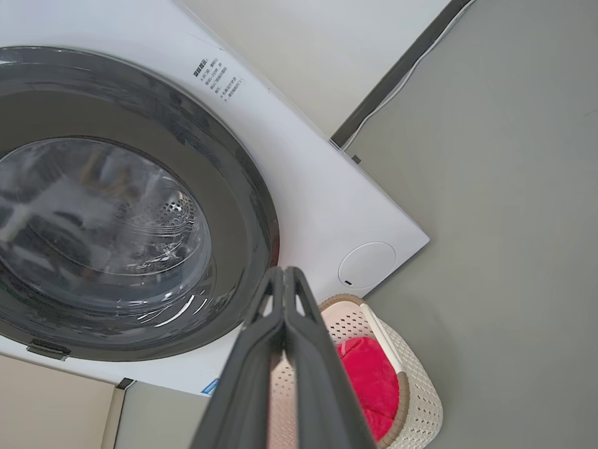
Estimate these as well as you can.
spatial distance the surface at (159, 418) to the surface at (169, 67) (cm): 125.3
distant one of the surface at (309, 86), the surface at (169, 67): surface at (309, 86)
the surface at (358, 267) depth (from camera) (cm): 59.7
line length the surface at (309, 86) to the surface at (522, 69) (cm): 52.5
